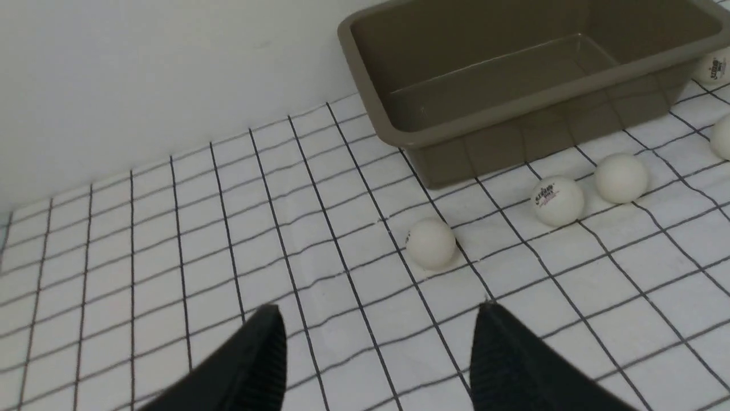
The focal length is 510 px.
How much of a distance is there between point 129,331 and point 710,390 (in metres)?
0.433

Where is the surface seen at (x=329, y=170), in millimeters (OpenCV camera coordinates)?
(-39, -42, 522)

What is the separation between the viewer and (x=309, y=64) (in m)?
0.567

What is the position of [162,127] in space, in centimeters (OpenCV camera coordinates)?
(-22.5, -9.3, 56.6)

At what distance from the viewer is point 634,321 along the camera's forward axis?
35.8 cm

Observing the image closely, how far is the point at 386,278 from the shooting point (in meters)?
0.423

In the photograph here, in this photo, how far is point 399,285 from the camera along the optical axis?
1.365 feet

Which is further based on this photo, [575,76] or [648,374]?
[575,76]

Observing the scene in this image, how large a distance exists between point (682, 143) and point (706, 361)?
0.680ft

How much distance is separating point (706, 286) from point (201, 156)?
1.606ft

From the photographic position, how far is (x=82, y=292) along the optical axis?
48.0 centimetres

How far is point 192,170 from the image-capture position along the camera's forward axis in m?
0.565

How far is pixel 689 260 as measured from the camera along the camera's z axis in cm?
38.0

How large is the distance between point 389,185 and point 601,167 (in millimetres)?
184

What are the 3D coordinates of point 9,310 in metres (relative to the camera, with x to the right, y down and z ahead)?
(-0.336, 0.092, 0.484)

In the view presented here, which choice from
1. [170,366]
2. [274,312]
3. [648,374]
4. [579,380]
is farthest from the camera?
[170,366]

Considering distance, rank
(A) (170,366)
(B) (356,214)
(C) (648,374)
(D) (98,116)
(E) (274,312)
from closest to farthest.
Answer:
1. (E) (274,312)
2. (C) (648,374)
3. (A) (170,366)
4. (B) (356,214)
5. (D) (98,116)

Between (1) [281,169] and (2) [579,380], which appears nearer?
(2) [579,380]

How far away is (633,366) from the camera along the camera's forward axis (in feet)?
1.110

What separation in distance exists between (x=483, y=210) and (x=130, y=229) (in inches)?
13.74

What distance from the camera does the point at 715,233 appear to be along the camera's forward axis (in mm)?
390

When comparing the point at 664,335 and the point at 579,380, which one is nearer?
the point at 579,380

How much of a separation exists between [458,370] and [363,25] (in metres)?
0.355
